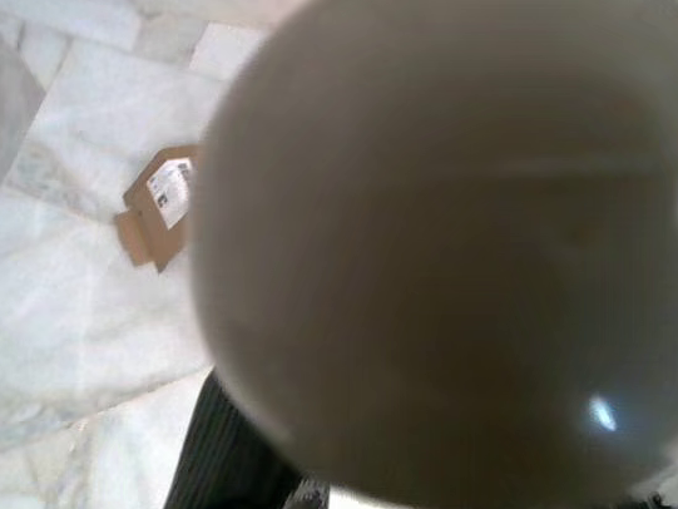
Query: How far into the scene is pixel <236, 293>, counting from the camera? Use inches. Just the number.
Result: 3.0
Query: Looking at this photo, is pixel <599, 164> farther from the camera than pixel <10, 400>? (Y/N)
Result: N
Query: Say whether pixel <622, 41> is located less than 2 inches from the camera that shot this. (Y/N)
Result: N
Query: Nearer to camera: pixel <333, 172>, or pixel <258, 20>?
Result: pixel <333, 172>
Query: Distance of pixel <281, 341> from camera < 1.3 inches? (Y/N)
Result: N
Query: I want to know how far pixel <622, 41> is from pixel <281, 341>. Use inches. Just the number.
Result: 3.3
